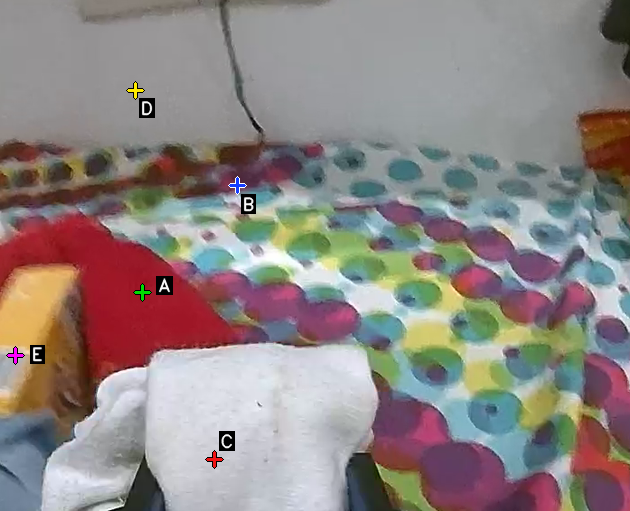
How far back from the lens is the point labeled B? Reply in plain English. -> The point labeled B appears at a camera distance of 36.5cm.
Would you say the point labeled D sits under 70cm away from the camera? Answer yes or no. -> Yes.
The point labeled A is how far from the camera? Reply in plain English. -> Looking through the camera, the point labeled A is about 20.3cm away.
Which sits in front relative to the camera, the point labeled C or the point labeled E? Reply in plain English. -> For the point labeled C versus the point labeled E, closer to the camera is the point labeled C.
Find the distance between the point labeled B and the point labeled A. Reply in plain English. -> A straight line from the point labeled B to the point labeled A would be 17.4cm long.
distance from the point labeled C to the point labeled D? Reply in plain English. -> Between the point labeled C and the point labeled D, the distance is 33.8cm.
